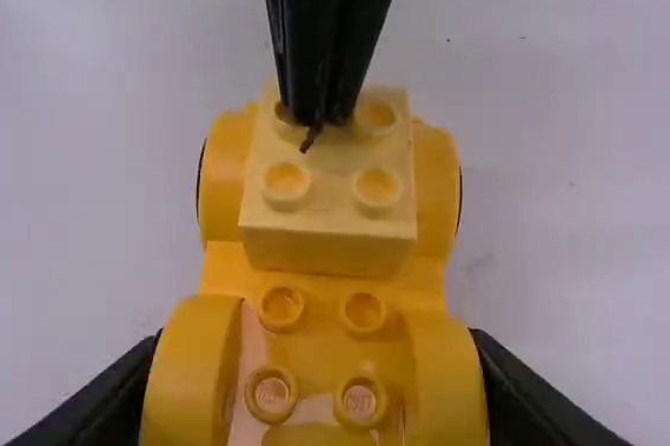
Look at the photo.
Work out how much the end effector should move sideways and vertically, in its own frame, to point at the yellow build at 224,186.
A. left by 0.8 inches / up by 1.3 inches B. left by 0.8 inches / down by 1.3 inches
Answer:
A
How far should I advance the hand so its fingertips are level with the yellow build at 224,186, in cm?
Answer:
1.5 centimetres
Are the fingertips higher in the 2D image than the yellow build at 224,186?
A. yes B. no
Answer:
B
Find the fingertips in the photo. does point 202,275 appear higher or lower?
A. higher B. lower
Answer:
A
